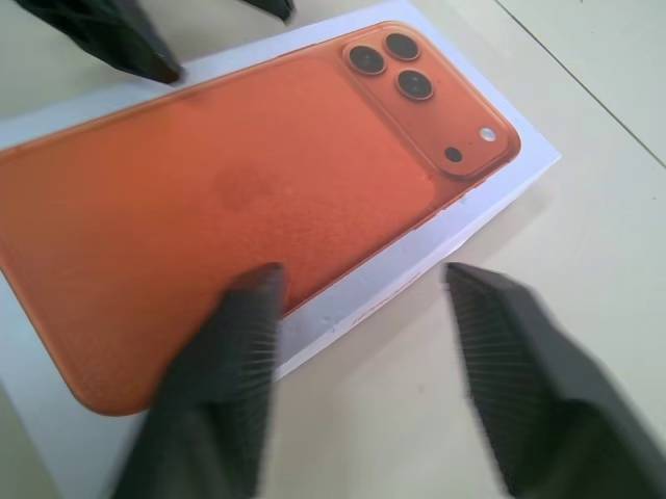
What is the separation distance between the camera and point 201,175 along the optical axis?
121 millimetres

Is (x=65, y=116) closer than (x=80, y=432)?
No

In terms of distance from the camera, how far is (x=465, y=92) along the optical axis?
17.1 cm

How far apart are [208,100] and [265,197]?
0.139ft

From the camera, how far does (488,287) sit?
0.080 meters

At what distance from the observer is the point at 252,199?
0.397 ft

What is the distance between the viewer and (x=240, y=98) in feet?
0.457

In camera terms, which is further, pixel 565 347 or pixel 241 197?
pixel 241 197

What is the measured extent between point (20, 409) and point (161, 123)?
0.279 feet

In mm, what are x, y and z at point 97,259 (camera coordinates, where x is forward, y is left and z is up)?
(101, 57, -3)

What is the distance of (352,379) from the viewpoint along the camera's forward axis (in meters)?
0.138

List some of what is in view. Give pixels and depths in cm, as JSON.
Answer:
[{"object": "lid", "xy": [239, 198], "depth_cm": 12.0}]

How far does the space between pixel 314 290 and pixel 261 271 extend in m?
0.019

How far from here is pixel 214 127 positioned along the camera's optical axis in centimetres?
13.1

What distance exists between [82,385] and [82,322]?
1.4 cm

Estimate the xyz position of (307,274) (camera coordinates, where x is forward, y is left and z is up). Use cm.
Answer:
(11.6, 0.6, -0.7)

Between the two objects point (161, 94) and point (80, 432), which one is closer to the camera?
point (80, 432)

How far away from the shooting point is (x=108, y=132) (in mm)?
121
